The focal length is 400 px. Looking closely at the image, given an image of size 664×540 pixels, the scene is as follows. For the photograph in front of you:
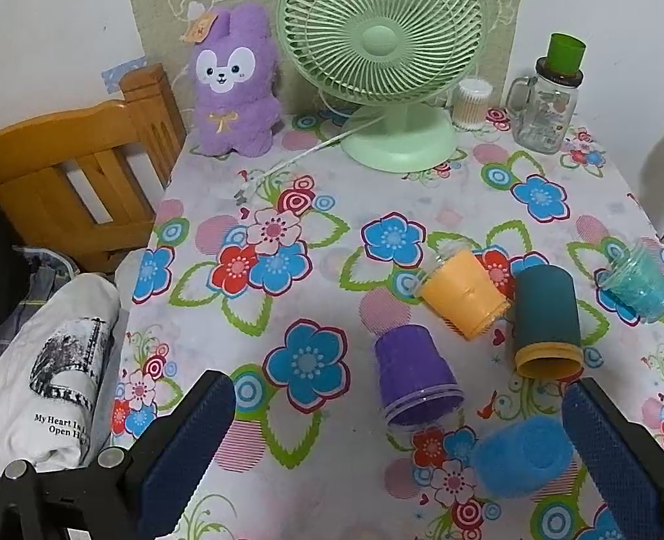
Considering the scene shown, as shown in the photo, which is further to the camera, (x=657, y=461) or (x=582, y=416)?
(x=582, y=416)

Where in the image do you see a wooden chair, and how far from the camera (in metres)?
(64, 185), 0.685 metres

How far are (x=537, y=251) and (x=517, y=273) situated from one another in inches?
1.84

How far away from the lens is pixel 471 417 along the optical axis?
0.332 meters

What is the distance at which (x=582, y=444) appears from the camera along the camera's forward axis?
0.083m

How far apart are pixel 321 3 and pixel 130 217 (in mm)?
634

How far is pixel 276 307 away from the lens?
1.388ft

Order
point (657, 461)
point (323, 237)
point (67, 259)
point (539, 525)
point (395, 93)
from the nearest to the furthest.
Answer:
point (657, 461) < point (539, 525) < point (395, 93) < point (323, 237) < point (67, 259)

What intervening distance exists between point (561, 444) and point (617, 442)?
21.6 centimetres

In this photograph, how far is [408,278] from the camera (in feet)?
1.400

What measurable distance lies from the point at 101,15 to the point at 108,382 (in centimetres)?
57.1

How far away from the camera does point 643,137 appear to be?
0.646 meters

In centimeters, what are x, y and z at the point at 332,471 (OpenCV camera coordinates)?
(-0.5, 17.9, 31.9)

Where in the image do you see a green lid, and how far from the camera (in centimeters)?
[566, 55], 40.6 centimeters

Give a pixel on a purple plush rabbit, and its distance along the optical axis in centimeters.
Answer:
[235, 82], 49.4 centimeters

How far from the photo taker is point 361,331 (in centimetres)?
39.7

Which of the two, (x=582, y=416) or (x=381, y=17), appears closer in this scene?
(x=582, y=416)

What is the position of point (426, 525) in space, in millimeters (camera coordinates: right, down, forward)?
(72, 220, 280)

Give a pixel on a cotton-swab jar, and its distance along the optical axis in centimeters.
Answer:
[473, 102], 53.6 centimeters

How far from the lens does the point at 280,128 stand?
2.014 ft

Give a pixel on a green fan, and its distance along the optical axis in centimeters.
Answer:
(385, 51), 34.4 centimeters

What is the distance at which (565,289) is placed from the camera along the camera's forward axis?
33.9cm
